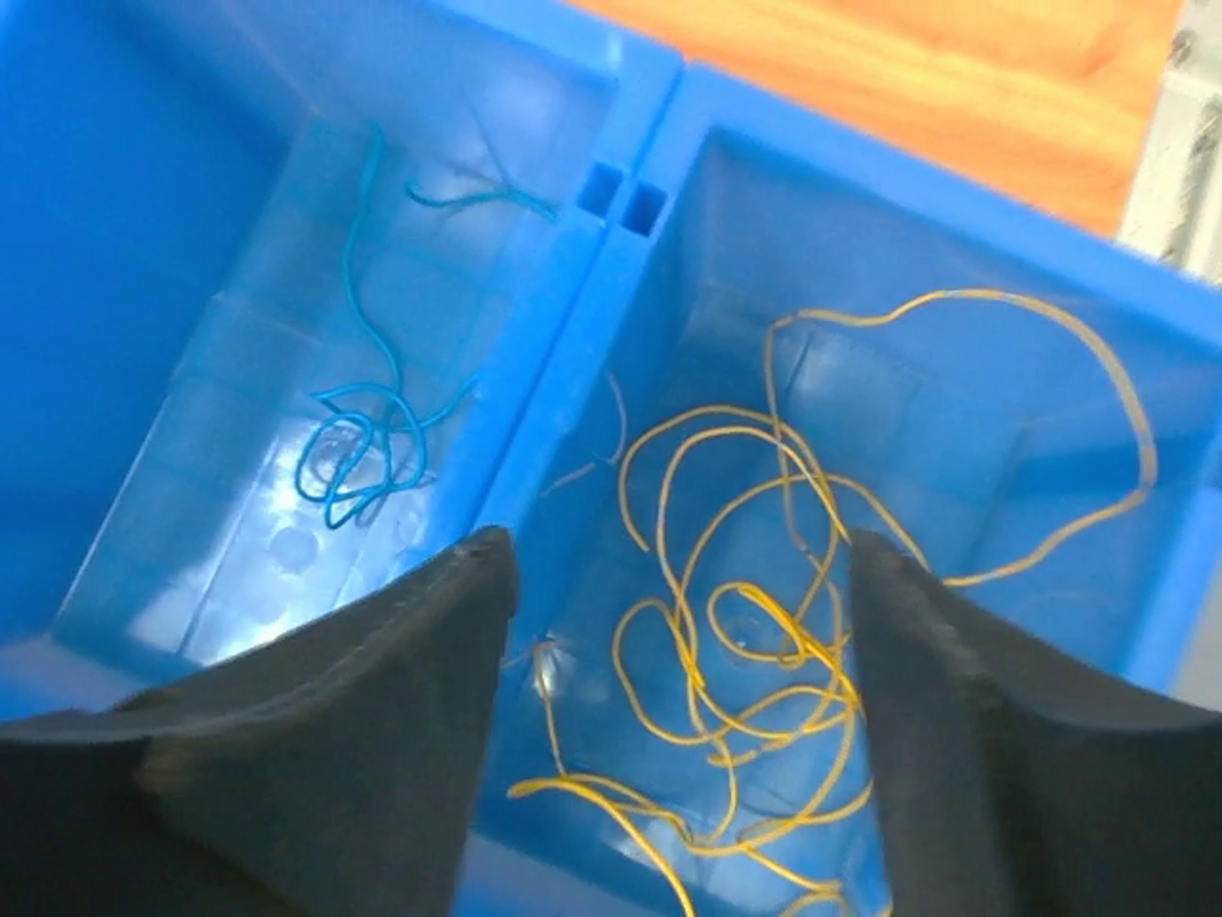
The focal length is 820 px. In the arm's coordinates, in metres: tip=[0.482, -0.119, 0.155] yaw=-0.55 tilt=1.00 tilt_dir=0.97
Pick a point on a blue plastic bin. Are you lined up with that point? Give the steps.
Blue plastic bin: pixel (138, 134)
Going straight down, the gripper lands at: (663, 555)
Error right in the image: about -0.147 m
Error up in the image: about 0.115 m
Image right, in the arm's axes = (cos(yaw), sin(yaw)) = (cos(-0.55), sin(-0.55)) = (0.853, -0.523)
Image up, in the arm's axes = (-sin(yaw), cos(yaw)) = (0.523, 0.853)
Move = error right * image right + error up * image up = -0.147 * (0.853, -0.523) + 0.115 * (0.523, 0.853) = (-0.065, 0.175) m
Goal = tip + move = (0.482, -0.119) + (-0.065, 0.175) = (0.417, 0.056) m
Length of the move = sqrt((-0.065)^2 + 0.175^2) = 0.187 m
Lined up (within 0.02 m)? 0.187 >= 0.02, so no
